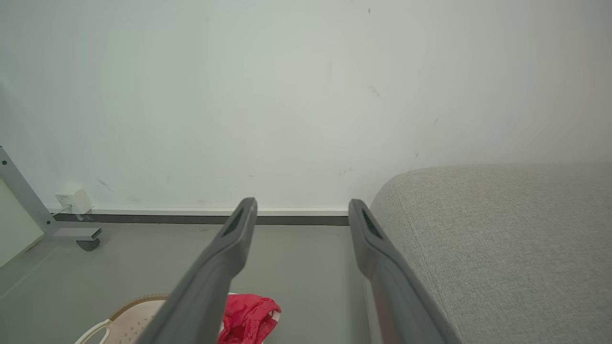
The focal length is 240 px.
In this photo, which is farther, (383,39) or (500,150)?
(500,150)

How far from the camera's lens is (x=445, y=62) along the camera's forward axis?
52.0 cm

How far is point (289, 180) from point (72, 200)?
0.80 m

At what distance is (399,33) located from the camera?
499 millimetres

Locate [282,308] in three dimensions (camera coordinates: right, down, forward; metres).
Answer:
(-0.055, 0.299, 0.580)

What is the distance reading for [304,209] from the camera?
78.6 cm

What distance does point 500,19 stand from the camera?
463 millimetres

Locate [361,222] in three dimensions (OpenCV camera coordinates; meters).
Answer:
(0.023, 0.013, 0.092)

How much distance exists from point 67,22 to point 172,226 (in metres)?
0.66

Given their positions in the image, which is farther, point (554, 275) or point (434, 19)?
point (434, 19)

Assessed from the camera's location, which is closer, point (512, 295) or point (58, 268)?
point (512, 295)

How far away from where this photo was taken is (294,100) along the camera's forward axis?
59.9 centimetres

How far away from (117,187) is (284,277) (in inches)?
26.91

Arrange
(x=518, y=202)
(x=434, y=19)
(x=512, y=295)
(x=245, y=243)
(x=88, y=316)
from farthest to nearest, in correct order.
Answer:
(x=88, y=316) > (x=434, y=19) > (x=518, y=202) > (x=512, y=295) > (x=245, y=243)

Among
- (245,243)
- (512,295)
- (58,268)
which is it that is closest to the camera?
(245,243)

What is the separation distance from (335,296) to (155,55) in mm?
767

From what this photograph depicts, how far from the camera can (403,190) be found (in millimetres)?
384

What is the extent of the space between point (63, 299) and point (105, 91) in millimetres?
615

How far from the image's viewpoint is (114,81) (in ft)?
2.02

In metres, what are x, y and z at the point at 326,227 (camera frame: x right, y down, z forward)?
(0.078, 0.131, 0.813)

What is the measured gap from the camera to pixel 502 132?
590 millimetres

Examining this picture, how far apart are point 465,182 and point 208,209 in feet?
2.51

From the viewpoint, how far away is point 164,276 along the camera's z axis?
26.94 inches
